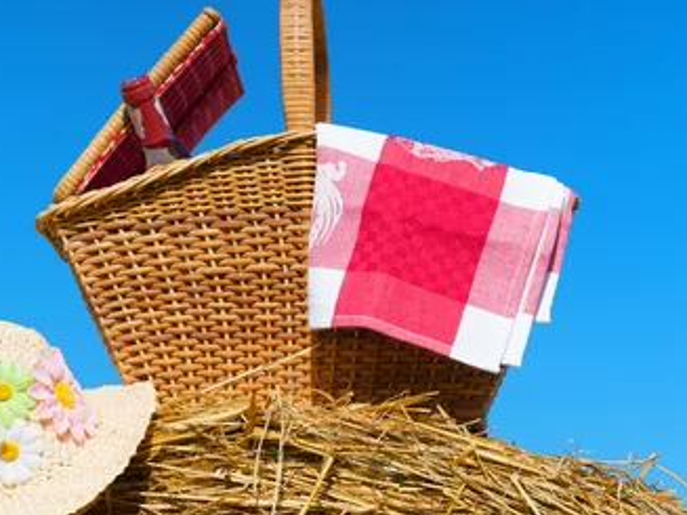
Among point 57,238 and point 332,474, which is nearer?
point 332,474

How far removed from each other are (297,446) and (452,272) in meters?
0.48

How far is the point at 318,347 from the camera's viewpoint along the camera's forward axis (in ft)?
7.92

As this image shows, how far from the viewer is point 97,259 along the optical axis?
243cm

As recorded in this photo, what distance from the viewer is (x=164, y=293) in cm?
243

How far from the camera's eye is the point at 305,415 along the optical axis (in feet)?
7.13

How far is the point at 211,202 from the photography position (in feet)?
7.82

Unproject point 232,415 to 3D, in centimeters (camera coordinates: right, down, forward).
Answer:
(-18, 25, 211)

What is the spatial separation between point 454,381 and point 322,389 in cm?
26

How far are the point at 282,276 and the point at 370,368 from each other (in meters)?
0.24

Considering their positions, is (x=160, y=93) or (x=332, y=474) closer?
(x=332, y=474)

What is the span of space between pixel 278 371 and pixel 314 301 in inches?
6.3

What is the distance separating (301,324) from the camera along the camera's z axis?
2.42 metres

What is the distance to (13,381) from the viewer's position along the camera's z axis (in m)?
1.99

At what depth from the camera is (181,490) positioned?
203 cm

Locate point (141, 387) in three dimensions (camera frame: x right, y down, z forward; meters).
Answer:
(-0.33, 0.22, 2.20)

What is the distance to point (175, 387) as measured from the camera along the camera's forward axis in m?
2.45

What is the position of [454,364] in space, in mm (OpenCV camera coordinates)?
(204, 198, 2497)

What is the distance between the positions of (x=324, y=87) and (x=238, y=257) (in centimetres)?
82

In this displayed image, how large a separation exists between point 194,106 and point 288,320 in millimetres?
612
